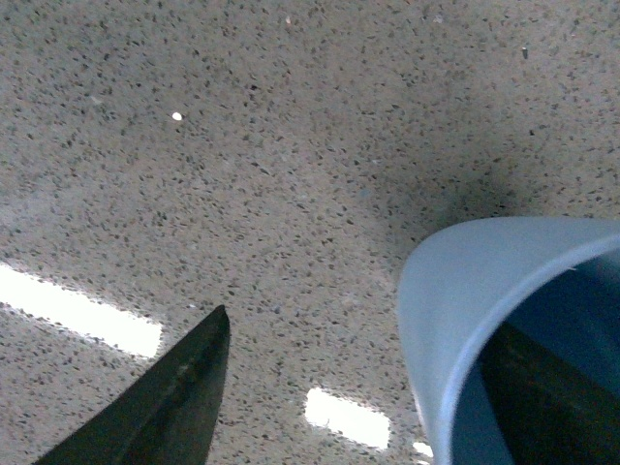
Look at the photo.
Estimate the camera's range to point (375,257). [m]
Measured from the camera, point (375,257) is 0.168m away.
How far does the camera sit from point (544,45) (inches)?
From the lens, point (544,45) is about 6.2in away.
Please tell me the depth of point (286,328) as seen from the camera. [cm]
In this image, the depth of point (286,328) is roughly 17.3cm.
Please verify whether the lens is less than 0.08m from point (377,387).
No.
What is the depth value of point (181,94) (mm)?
The camera sees point (181,94) at a depth of 163mm.
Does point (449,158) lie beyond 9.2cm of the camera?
Yes.
